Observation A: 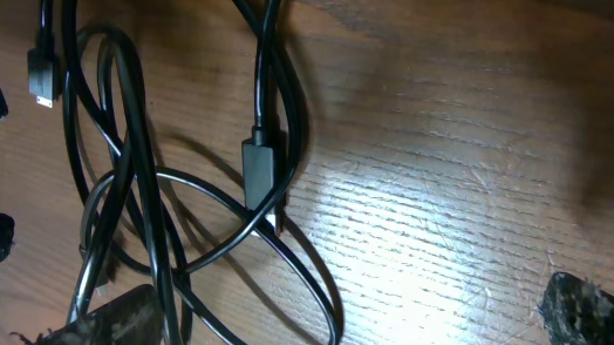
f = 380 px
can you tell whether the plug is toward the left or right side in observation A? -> Left.
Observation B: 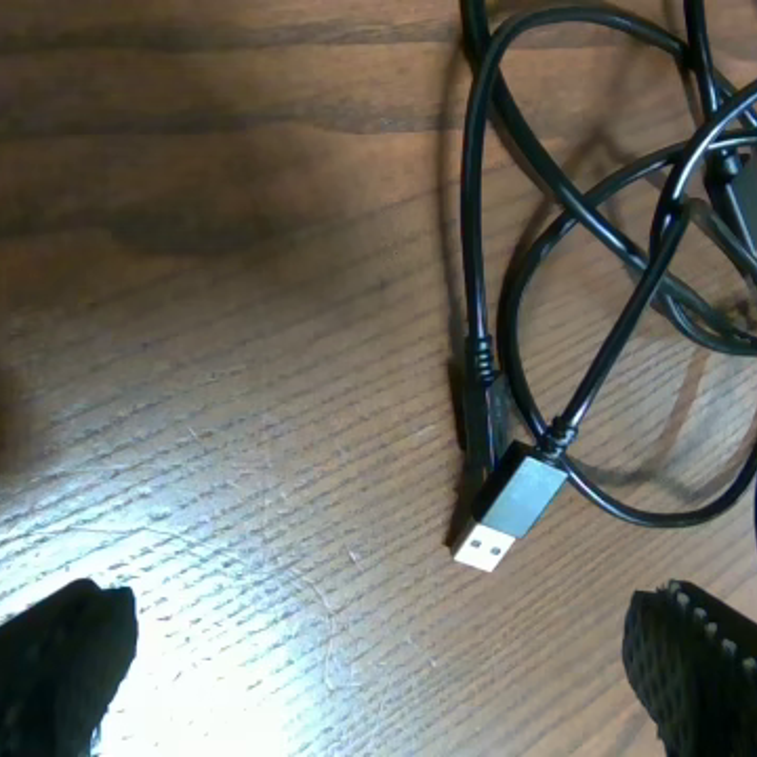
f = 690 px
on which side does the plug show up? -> Right.
